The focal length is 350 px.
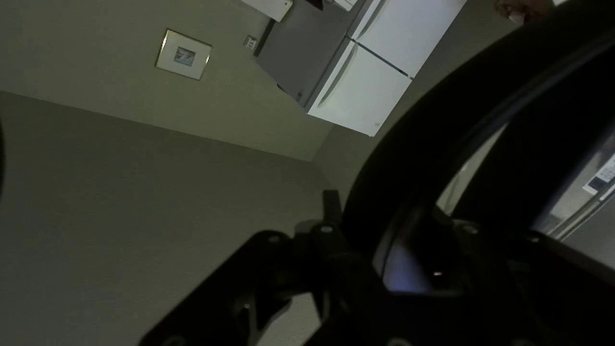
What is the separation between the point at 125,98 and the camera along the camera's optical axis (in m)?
2.240

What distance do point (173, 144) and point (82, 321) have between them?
1.381m

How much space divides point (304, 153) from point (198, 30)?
1465 mm

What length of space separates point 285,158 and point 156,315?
1940 mm

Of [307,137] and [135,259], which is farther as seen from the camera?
[307,137]

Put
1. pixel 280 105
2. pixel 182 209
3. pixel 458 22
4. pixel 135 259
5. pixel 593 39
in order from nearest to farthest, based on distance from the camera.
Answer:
pixel 593 39 < pixel 135 259 < pixel 182 209 < pixel 458 22 < pixel 280 105

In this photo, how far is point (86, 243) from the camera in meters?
1.455

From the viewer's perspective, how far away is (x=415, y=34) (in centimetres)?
213.0

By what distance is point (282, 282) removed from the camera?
0.388ft

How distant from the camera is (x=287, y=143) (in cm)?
313.8

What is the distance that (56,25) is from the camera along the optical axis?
1.843m

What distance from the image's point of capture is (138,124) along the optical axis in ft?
7.787

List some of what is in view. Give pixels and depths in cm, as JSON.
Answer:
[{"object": "dark handle", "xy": [423, 144], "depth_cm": 11.9}]

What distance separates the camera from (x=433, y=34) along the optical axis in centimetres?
222.1

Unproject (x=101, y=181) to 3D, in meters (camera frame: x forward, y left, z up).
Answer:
(1.774, 1.050, -0.039)

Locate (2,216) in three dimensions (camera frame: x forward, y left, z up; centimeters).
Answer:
(136.6, 118.9, -16.2)

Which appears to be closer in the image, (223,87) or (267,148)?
(223,87)

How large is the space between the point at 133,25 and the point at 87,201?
104.2cm
